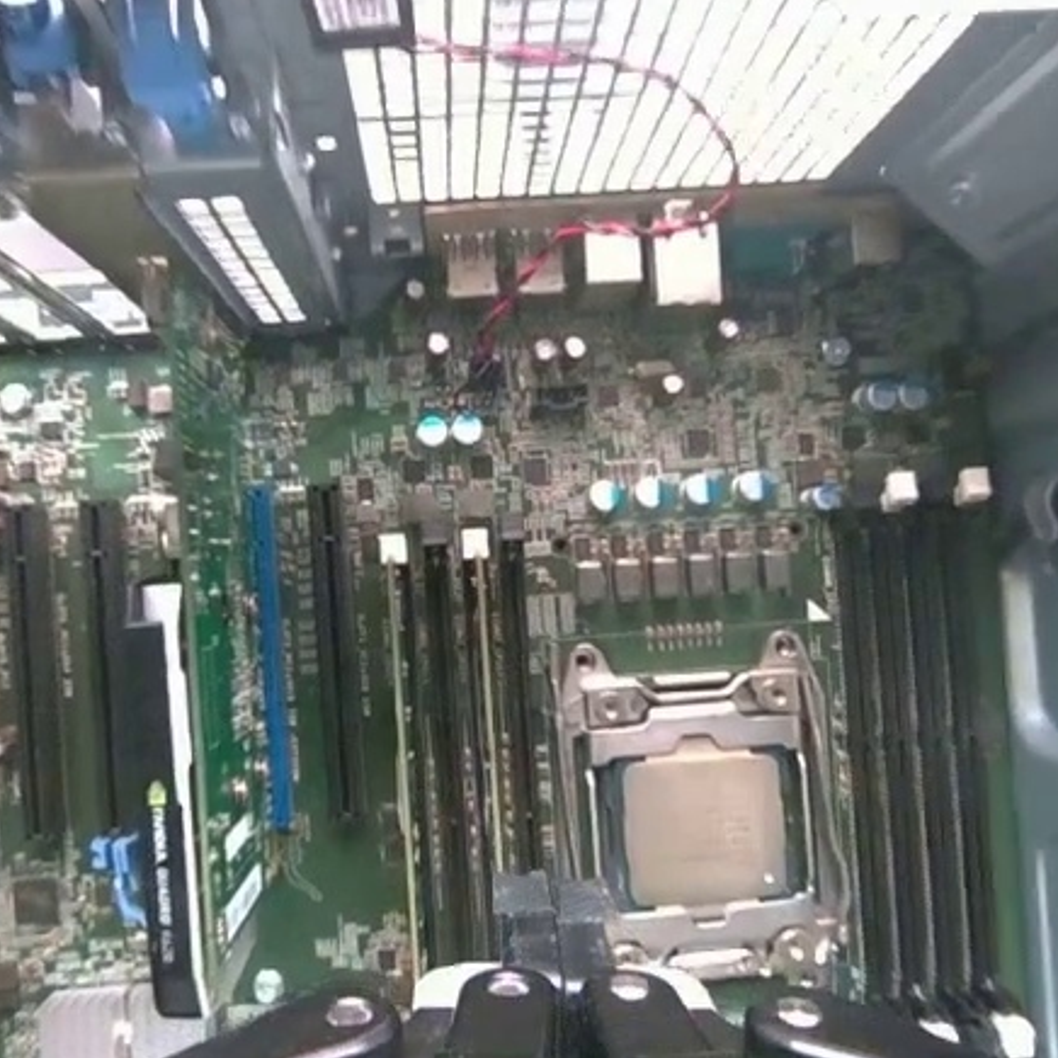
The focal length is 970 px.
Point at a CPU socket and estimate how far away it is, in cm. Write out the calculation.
Position in the image: (695, 770)
Opposite edges: (694, 673), (713, 976)
Size in the image = √((713 - 694)² + (976 - 673)²) = 304 px
True size ≈ 8.3 cm
Distance from the camera = focal length · true size / size in the image = 970 · 8.3 / 304 = 26.5 cm
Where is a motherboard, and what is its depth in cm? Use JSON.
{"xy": [246, 646], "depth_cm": 23.7}
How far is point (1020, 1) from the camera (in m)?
0.14
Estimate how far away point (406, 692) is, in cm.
25.8
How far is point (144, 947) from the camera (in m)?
0.26
